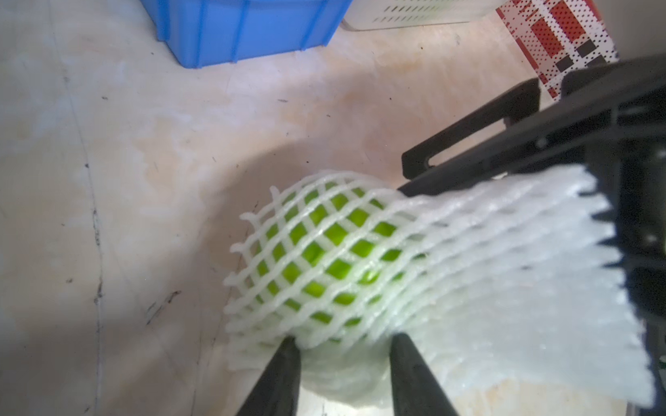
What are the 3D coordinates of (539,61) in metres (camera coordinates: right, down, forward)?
(0.390, -0.260, 0.489)

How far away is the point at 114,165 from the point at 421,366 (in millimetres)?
147

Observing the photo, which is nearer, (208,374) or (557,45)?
(208,374)

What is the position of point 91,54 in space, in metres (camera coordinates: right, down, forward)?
(-0.120, -0.071, 0.137)

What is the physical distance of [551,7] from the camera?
44.9cm

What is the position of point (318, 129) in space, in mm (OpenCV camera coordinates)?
(-9, -51, 188)

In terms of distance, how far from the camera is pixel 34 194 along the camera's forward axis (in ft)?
0.368

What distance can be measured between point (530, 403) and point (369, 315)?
0.202 metres

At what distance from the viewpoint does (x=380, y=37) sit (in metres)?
0.259

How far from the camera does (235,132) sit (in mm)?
159

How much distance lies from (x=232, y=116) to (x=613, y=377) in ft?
0.645

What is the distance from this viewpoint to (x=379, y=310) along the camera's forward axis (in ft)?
0.284

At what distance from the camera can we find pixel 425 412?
0.064m

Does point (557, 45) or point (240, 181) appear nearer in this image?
point (240, 181)

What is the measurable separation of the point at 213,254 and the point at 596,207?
0.480 ft

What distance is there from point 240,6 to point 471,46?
34.1 cm

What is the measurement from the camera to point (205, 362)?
121 mm

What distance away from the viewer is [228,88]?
0.166m

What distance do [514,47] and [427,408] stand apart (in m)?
0.553

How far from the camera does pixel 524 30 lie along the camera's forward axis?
486 mm

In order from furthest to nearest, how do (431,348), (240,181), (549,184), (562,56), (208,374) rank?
1. (562,56)
2. (240,181)
3. (208,374)
4. (431,348)
5. (549,184)

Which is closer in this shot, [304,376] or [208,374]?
[304,376]

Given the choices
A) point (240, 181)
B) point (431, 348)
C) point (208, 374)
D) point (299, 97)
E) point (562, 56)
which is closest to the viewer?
point (431, 348)
